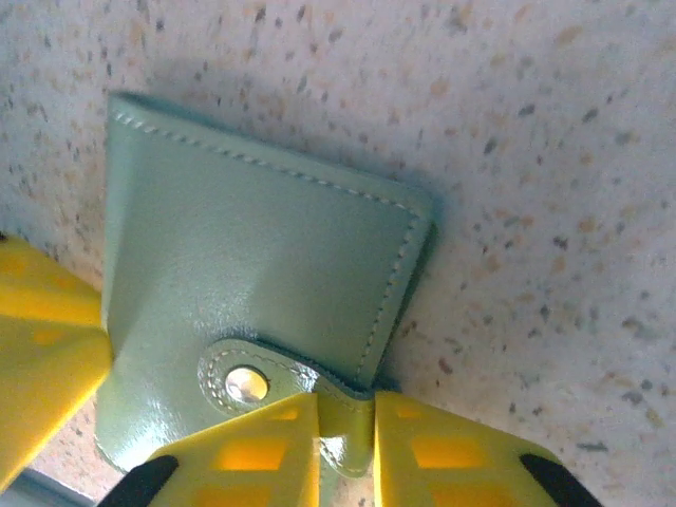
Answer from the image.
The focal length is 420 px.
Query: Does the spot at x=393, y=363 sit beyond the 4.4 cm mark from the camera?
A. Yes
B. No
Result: A
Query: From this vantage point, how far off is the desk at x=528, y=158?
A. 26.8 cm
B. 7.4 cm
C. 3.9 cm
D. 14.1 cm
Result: B
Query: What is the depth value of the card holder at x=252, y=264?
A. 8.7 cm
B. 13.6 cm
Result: A
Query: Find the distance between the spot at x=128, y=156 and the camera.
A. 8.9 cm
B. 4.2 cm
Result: A
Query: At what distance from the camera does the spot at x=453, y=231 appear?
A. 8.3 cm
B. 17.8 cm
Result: A
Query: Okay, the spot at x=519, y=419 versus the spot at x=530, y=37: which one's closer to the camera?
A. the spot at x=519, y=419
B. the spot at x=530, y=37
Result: B
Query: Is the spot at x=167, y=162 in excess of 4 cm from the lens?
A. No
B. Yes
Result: B
